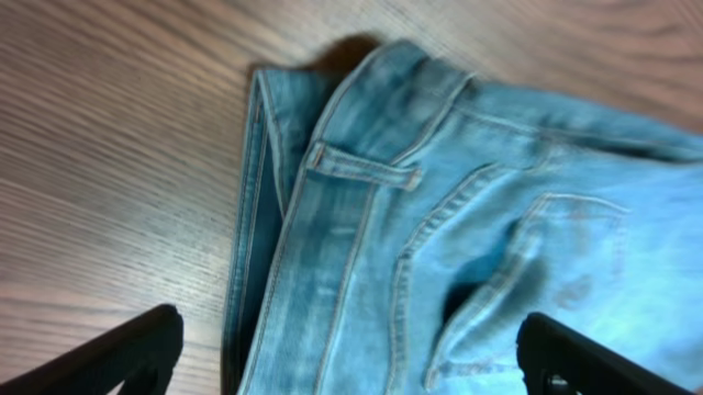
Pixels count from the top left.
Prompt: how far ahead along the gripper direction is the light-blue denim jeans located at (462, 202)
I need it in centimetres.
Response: 11

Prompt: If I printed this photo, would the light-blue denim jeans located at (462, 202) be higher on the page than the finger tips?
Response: yes

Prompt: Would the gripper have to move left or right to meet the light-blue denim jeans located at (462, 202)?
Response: right

